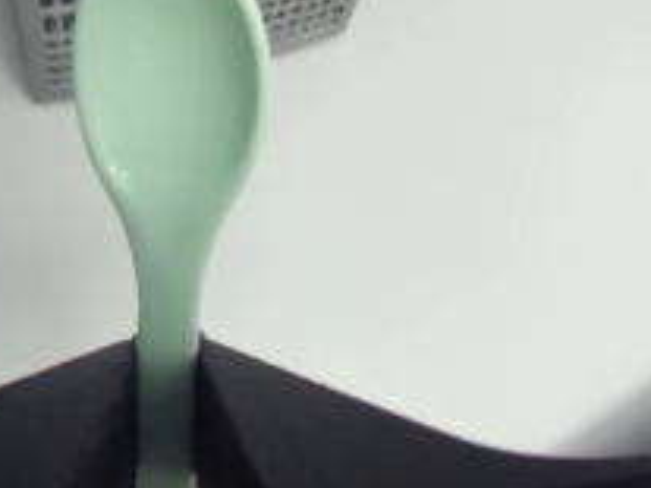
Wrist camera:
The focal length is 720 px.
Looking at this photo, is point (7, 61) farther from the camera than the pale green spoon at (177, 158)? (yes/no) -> yes
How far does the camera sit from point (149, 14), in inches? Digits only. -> 3.4
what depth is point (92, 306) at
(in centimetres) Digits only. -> 25.0
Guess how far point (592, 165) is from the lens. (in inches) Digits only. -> 13.1
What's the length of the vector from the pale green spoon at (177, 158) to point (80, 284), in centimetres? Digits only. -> 17.6
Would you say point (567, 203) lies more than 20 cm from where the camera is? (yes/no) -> yes
